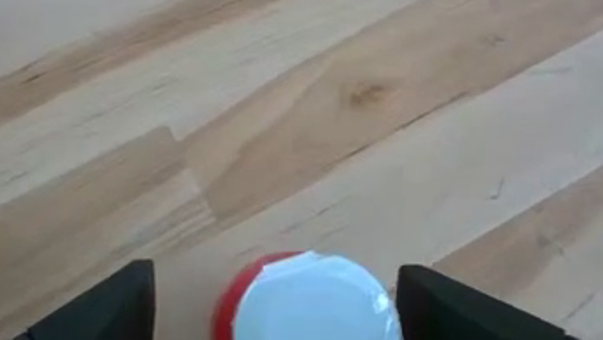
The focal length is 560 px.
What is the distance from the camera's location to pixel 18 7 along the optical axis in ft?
0.694

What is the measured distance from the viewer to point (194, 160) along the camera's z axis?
20.8 centimetres

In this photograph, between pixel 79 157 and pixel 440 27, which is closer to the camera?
pixel 79 157

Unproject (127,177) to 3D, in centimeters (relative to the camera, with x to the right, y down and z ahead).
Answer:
(-6.5, 0.3, 20.2)

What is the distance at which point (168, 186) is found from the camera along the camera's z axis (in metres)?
0.204

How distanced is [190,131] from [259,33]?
1.90 inches

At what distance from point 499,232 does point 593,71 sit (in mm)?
78

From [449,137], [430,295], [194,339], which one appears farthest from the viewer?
[449,137]

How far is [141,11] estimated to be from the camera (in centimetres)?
21.9

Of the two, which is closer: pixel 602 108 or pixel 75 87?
pixel 75 87

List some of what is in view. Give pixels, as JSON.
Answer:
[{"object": "small red paint bottle", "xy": [307, 339]}]

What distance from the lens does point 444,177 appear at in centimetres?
22.0

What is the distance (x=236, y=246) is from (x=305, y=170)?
3.9 cm

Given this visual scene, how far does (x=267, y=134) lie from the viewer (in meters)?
0.214

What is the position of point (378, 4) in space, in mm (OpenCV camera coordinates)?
(30, -66, 234)

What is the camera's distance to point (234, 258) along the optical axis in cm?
20.2

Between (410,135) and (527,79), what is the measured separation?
0.054 metres

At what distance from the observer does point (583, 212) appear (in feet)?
0.738
